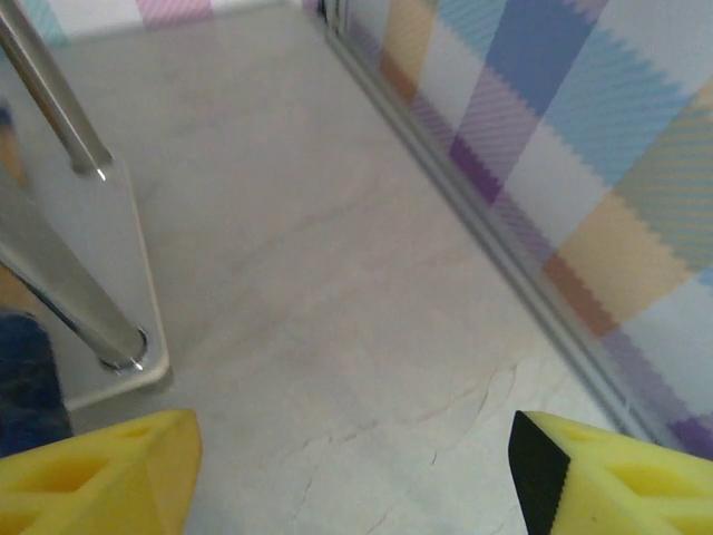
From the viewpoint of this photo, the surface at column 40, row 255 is seven inches away.
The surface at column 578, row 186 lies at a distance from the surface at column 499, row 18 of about seven inches.
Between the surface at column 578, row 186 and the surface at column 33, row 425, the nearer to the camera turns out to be the surface at column 33, row 425.
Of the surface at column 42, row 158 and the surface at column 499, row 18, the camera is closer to the surface at column 42, row 158.
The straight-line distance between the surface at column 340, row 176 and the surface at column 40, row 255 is twelve inches.
